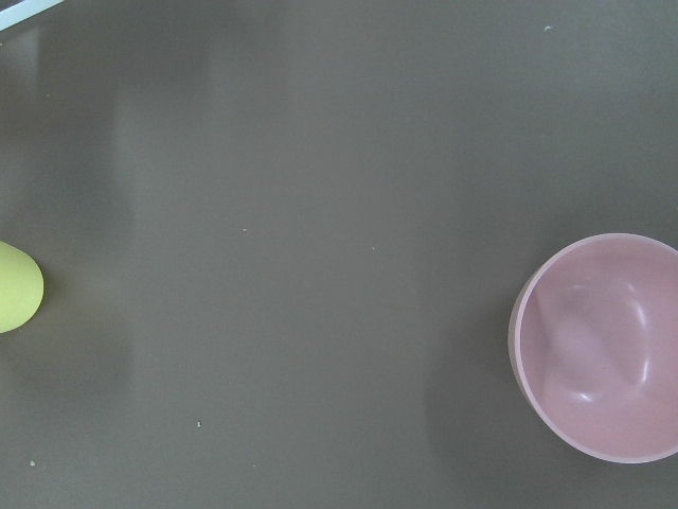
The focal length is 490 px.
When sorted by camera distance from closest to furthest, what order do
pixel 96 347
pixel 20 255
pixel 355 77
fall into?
pixel 20 255
pixel 96 347
pixel 355 77

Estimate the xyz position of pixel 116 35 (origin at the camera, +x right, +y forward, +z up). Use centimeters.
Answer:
(-16.0, 35.2, 15.9)

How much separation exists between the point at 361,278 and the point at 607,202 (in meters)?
0.189

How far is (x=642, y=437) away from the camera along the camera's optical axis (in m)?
0.319

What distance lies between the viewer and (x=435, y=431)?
0.336 metres

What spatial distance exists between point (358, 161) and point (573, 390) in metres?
0.220

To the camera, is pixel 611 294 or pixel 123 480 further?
pixel 611 294

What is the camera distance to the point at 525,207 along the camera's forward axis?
14.01 inches

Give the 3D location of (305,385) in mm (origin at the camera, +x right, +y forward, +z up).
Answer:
(-23, 335, -87)

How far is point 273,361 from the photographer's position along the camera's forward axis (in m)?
0.335

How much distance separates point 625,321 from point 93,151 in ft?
1.290

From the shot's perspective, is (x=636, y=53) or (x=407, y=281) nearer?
(x=407, y=281)

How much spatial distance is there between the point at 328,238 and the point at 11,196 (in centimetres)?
22.0

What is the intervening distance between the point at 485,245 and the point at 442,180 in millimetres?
56

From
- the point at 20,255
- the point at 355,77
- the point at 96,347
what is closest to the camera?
the point at 20,255

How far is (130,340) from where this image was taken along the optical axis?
33.2 centimetres

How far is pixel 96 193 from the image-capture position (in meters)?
0.340

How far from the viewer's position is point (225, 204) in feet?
1.130

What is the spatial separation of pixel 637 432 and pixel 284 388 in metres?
0.235

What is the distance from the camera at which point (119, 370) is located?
0.329 meters

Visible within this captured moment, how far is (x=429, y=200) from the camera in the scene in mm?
352

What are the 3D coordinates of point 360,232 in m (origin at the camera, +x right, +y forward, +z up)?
(0.015, 0.348, 0.017)
